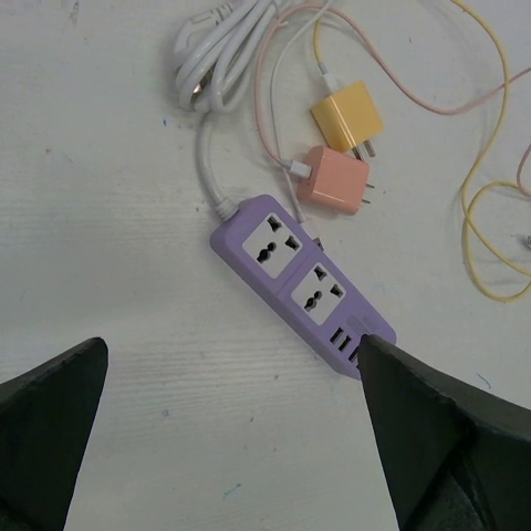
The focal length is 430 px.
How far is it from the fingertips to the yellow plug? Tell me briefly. The gap is 9.1 inches.
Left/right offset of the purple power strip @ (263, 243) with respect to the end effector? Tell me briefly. 0.5 inches to the right.
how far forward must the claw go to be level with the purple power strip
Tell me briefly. 5.0 inches along the approach axis.
